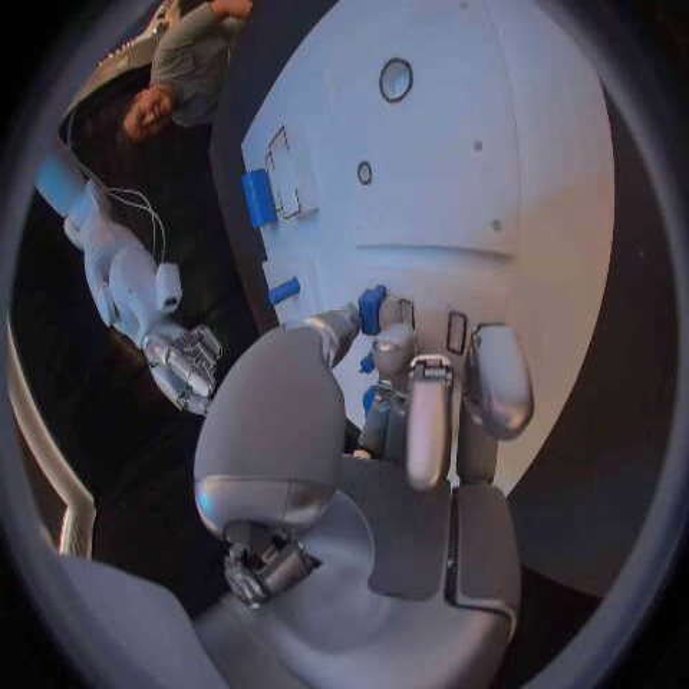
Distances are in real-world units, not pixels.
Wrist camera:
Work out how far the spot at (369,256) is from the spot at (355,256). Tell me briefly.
My estimate is 1.5 centimeters.
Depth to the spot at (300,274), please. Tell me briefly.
Roughly 21.2 centimeters.
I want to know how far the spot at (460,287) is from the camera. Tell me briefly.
I'd say 9.9 centimeters.
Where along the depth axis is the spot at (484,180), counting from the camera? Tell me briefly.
About 6.6 centimeters from the camera.
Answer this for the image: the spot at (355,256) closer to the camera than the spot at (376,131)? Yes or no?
no
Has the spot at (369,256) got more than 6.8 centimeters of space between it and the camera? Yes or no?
yes
